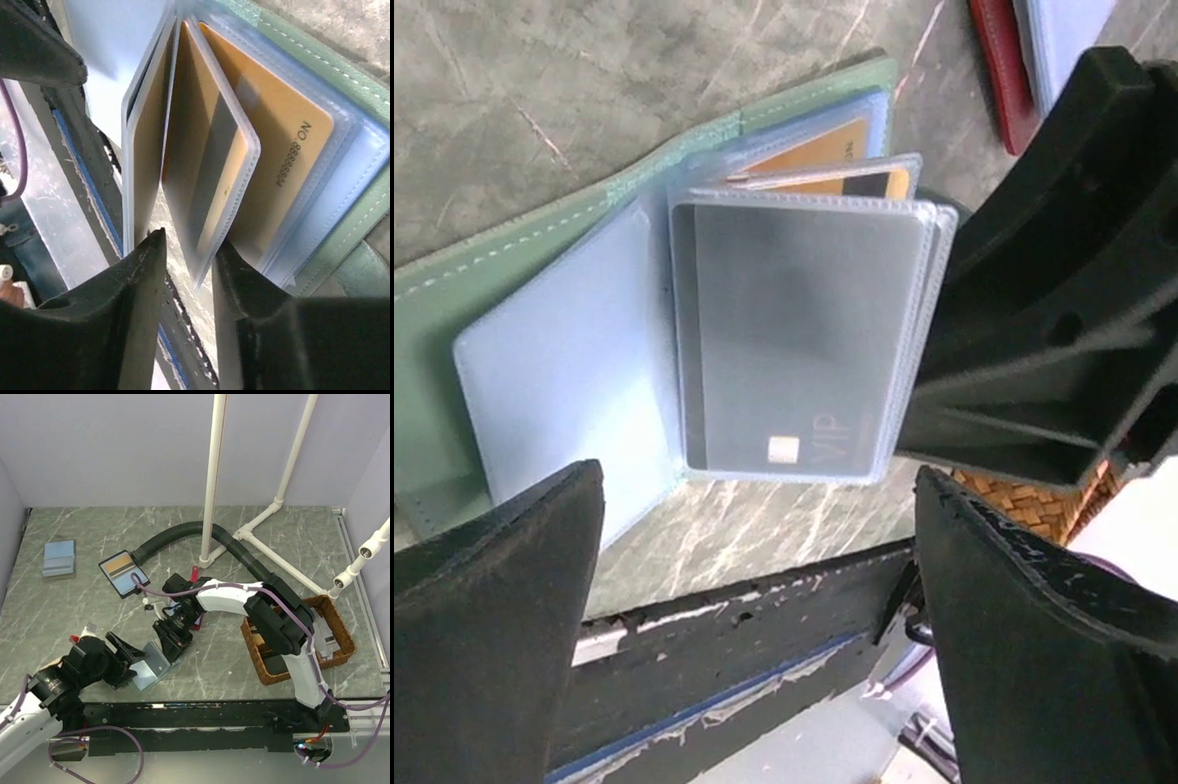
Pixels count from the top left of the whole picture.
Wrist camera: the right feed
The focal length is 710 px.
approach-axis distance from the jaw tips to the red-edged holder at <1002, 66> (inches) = 6.1
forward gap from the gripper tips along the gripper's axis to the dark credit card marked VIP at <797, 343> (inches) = 1.5
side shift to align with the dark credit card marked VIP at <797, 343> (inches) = 0.3 right
